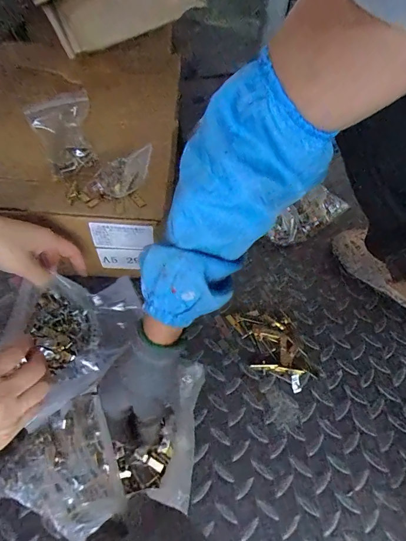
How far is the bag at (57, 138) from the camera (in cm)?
44.6
